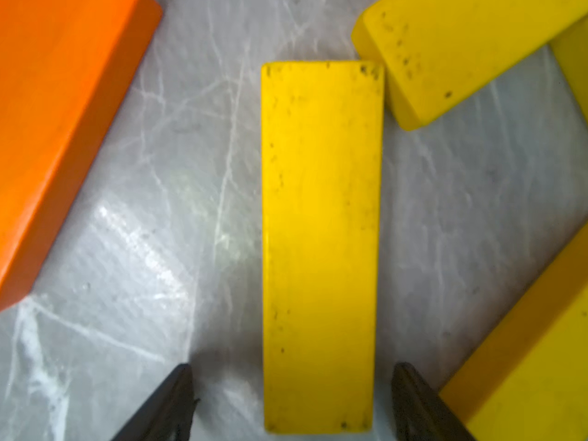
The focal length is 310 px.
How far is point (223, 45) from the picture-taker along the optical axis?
85 millimetres

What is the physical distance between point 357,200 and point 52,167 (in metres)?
0.077

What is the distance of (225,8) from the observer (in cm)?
8.3

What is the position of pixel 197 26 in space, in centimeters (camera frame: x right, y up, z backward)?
(-2.7, 5.1, -8.4)

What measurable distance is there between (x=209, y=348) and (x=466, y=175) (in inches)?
3.62

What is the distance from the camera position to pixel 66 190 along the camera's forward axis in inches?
3.33

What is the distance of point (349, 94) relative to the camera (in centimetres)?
7.3

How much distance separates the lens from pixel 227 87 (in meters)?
0.086

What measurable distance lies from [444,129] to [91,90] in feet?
0.310

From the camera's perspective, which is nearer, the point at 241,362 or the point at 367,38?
the point at 367,38

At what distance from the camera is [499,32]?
0.072m

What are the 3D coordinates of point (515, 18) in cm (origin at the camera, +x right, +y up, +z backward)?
(5.3, 4.5, -7.1)

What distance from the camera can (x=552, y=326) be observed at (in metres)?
0.084

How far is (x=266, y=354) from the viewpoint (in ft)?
0.277

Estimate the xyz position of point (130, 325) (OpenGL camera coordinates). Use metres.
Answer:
(-0.050, -0.030, -0.097)

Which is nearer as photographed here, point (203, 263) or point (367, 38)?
point (367, 38)

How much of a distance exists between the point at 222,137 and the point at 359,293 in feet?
0.182

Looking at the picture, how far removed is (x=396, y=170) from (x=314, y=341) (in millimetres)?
51

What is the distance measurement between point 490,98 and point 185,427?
4.89 inches

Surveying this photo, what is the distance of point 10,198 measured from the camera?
0.078m

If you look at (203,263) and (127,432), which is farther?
(203,263)
